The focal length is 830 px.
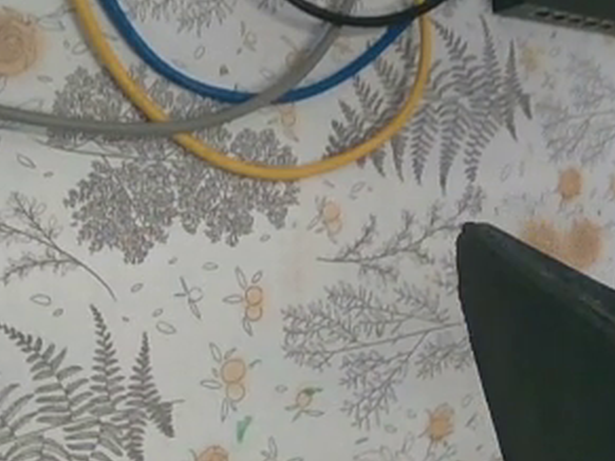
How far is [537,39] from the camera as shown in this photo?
20.48 inches

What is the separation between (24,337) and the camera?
0.34 meters

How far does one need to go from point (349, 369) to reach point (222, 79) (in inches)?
6.33

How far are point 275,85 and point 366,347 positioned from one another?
144mm

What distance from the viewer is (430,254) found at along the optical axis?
1.535 feet

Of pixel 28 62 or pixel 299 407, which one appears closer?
pixel 28 62

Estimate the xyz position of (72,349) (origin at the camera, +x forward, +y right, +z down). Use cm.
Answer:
(35.6, -10.1, 5.1)

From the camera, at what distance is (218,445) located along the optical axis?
0.40 meters

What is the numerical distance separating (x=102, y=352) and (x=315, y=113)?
161 mm

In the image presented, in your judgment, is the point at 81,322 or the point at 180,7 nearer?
the point at 81,322

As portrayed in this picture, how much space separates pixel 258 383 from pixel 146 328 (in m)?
0.07

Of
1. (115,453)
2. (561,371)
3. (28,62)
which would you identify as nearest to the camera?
(561,371)

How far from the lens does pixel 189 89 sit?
0.39m

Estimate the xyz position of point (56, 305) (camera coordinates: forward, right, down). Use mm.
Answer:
(352, -108, 32)

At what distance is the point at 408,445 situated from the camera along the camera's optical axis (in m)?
0.46

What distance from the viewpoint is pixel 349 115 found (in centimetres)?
43.9

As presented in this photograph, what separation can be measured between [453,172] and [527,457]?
365 mm

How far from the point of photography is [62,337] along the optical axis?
0.35 metres

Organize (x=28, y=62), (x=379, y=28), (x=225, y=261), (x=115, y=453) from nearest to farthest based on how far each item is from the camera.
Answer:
(x=28, y=62), (x=115, y=453), (x=225, y=261), (x=379, y=28)

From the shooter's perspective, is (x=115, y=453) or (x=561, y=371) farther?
(x=115, y=453)

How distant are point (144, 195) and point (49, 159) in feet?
0.15

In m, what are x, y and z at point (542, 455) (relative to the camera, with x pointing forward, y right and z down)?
(0.118, 0.031, 0.030)

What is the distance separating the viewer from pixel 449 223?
1.563 feet
